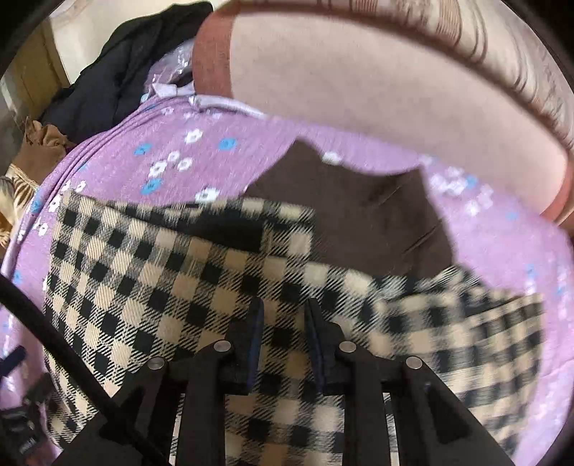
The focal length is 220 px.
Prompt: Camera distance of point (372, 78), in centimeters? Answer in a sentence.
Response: In camera coordinates, point (372, 78) has a depth of 22.8 centimeters.

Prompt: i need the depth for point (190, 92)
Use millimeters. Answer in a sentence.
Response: The z-distance from the camera to point (190, 92) is 315 millimeters.

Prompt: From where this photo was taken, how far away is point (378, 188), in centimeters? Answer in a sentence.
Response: In this image, the depth of point (378, 188) is roughly 19.6 centimeters.

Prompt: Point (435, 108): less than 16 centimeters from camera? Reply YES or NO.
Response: NO

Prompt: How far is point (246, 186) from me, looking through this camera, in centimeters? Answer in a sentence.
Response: The z-distance from the camera to point (246, 186) is 21.0 centimeters.

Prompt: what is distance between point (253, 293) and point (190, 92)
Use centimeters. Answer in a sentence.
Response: From point (253, 293) to point (190, 92) it is 39.9 centimeters.

